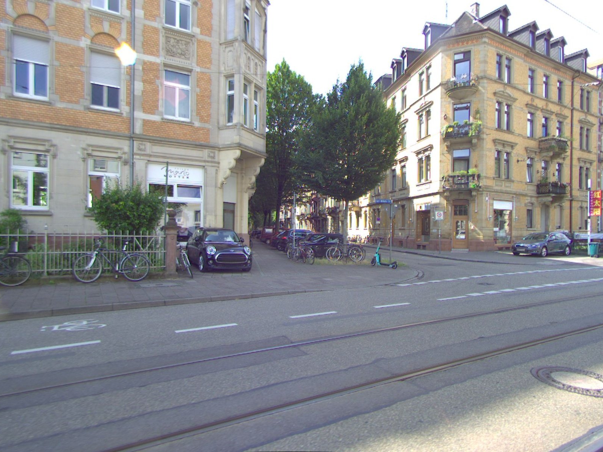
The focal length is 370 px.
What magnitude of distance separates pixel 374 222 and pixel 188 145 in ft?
94.7

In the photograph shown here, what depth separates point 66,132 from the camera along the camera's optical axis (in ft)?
46.3

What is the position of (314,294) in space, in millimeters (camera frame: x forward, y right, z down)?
(8604, 307, 1538)

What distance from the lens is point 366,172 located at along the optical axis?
16235 millimetres

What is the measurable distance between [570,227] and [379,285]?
109 ft

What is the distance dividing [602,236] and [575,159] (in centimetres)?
1335

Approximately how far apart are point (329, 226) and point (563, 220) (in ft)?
114

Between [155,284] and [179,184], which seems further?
[179,184]

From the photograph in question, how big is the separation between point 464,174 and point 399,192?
25.9 ft

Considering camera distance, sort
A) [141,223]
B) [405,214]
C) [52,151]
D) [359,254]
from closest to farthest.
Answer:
[141,223] < [52,151] < [359,254] < [405,214]

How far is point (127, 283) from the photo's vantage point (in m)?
8.94

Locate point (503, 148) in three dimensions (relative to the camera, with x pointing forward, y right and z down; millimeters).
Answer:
(29188, 15673, -5803)

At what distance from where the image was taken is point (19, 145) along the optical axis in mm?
13449

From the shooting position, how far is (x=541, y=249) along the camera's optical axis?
23.5m

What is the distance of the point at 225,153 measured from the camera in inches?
670

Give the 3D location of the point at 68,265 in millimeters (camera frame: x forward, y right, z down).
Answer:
(8727, -5553, 901)

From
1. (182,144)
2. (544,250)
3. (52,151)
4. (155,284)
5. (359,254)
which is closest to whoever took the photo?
(155,284)

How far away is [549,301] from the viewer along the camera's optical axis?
7.84m

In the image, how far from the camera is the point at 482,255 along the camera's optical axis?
22119 mm

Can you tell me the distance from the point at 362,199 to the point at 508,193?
18909mm

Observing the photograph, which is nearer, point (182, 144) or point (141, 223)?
point (141, 223)

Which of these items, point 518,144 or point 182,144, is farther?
point 518,144

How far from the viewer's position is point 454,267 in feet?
49.4
